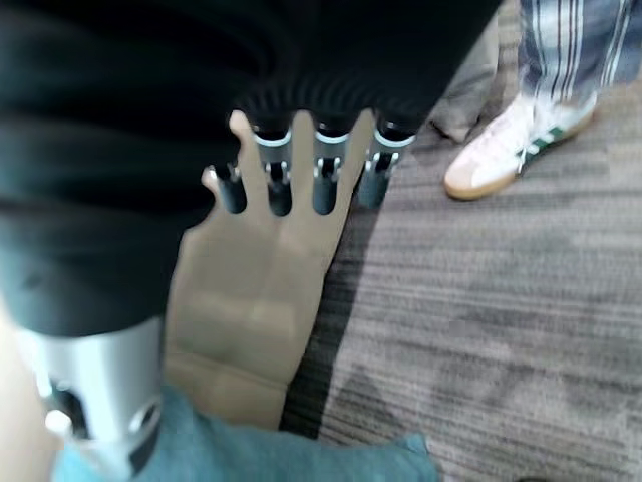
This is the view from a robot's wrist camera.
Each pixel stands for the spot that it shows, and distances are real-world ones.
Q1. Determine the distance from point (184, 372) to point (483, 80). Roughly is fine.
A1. 26 inches

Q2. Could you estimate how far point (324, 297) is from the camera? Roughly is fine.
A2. 22 inches

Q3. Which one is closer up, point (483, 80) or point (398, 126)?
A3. point (398, 126)

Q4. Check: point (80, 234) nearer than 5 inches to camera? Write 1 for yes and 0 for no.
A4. 1

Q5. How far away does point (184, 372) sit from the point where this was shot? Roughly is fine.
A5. 13 inches

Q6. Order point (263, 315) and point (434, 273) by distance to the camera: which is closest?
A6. point (263, 315)

